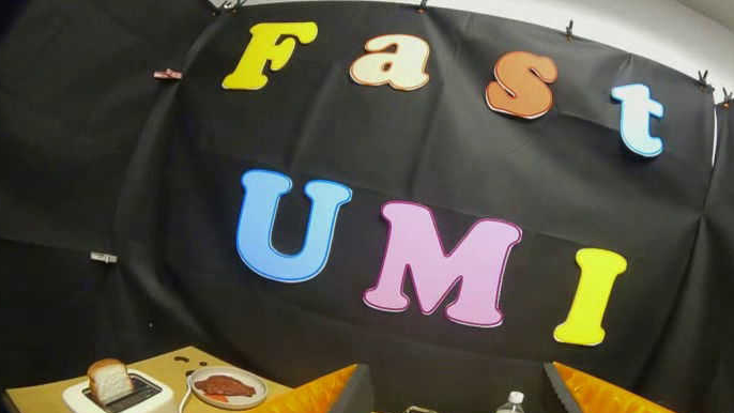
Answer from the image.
<question>How far away does the spot at <463, 112> sit from the point where this was shot in millimeters?</question>
<answer>859 mm</answer>
<question>What's the camera's distance to the spot at <640, 381> in millimeters?</question>
<answer>651 mm</answer>
<question>please estimate depth for the spot at <391, 89>
(in millimeters)</question>
<answer>906 mm</answer>
<question>Could you estimate how far the spot at <646, 101> is from the camera in millimeters?</question>
<answer>764 mm</answer>
<question>Depth to the spot at <433, 319>, please. (in millimeters)</question>
<answer>790 mm</answer>
